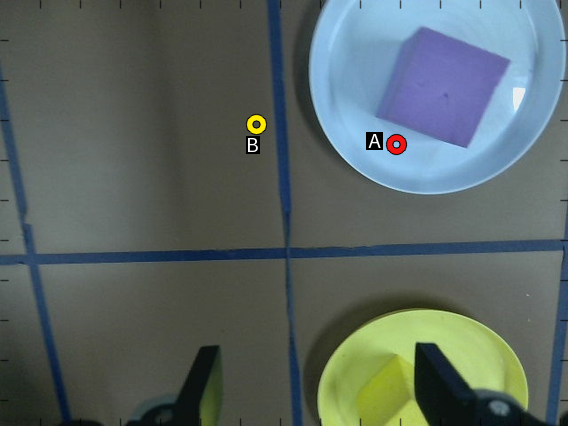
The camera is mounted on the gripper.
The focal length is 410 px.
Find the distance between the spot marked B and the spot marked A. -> My estimate is 4.6 in.
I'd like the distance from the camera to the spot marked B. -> About 13.6 in.
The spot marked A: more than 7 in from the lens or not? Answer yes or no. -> Yes.
